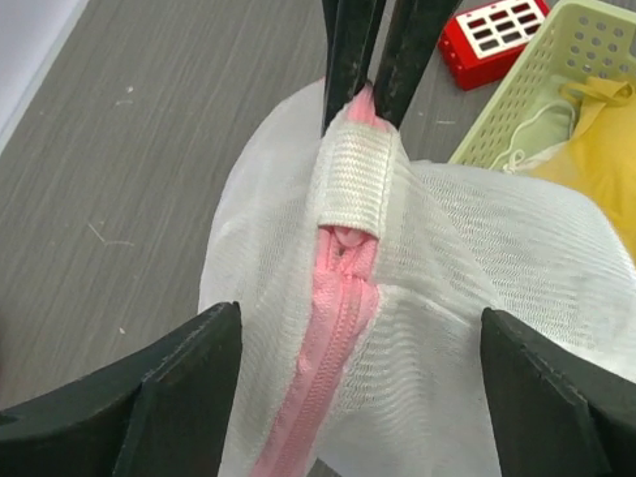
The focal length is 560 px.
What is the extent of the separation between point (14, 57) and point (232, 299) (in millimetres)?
610

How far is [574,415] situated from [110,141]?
574mm

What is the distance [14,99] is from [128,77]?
13.7 centimetres

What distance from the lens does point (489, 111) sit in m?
0.412

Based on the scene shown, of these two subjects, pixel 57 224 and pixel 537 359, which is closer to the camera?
pixel 537 359

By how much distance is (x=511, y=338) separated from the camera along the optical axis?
0.116m

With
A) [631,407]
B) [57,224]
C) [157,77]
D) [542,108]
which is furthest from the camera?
[157,77]

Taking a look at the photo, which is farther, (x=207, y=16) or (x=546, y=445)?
(x=207, y=16)

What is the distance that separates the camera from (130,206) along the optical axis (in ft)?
1.789

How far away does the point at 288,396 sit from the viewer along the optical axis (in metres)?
0.119

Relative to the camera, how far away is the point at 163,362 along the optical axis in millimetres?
103

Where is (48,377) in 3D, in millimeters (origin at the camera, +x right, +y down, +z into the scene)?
(-224, 117, 489)

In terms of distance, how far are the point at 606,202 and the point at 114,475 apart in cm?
41.2

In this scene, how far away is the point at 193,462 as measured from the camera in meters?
0.112

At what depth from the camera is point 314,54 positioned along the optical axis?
1.898 feet

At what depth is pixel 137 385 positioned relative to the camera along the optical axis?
0.302ft

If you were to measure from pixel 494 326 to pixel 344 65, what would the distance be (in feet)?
0.227

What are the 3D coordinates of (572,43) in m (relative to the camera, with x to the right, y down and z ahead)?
(0.218, -0.166, 0.465)

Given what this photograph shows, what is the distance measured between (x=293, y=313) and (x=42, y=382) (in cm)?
44.4

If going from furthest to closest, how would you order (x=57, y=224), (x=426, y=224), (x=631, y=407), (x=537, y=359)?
(x=57, y=224)
(x=426, y=224)
(x=537, y=359)
(x=631, y=407)

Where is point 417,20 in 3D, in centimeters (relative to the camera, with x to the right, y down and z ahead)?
(2.1, -4.6, 11.8)

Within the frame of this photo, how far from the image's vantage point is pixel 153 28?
64.0 cm

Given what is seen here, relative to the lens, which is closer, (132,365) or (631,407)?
(631,407)
